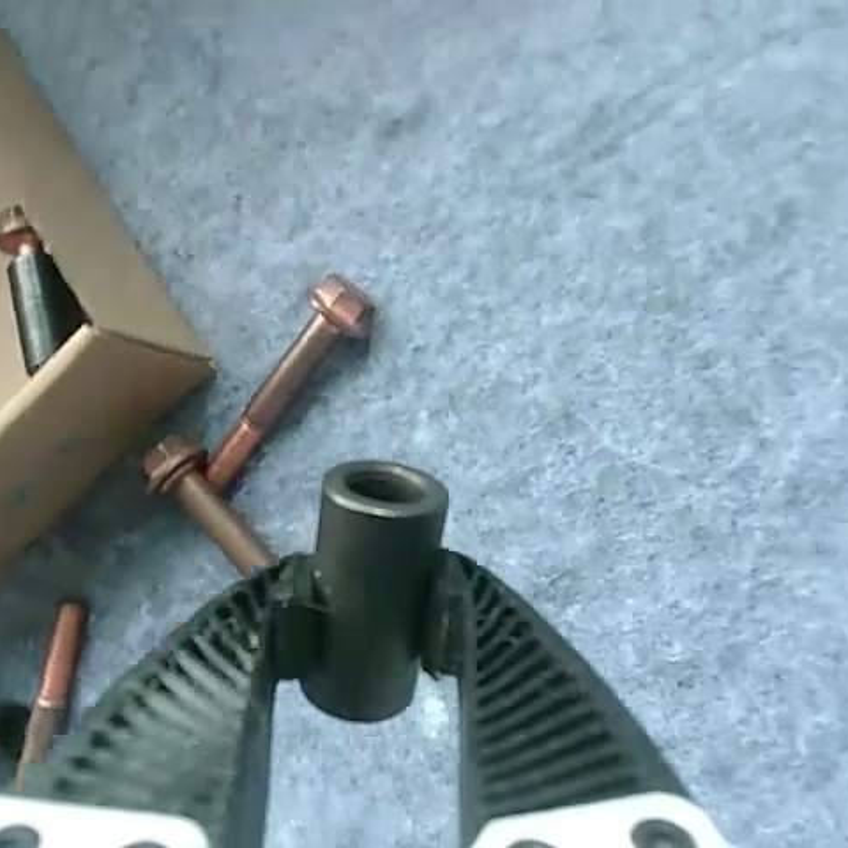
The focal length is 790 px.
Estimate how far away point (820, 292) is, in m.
0.184
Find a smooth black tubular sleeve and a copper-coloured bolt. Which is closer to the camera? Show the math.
Smooth black tubular sleeve: pixel (378, 555), depth ≈ 11.0 cm
Copper-coloured bolt: pixel (343, 308), depth ≈ 20.7 cm
Comparison: 11.0 < 20.7
Closer: smooth black tubular sleeve
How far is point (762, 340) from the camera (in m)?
0.187
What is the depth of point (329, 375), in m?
0.223
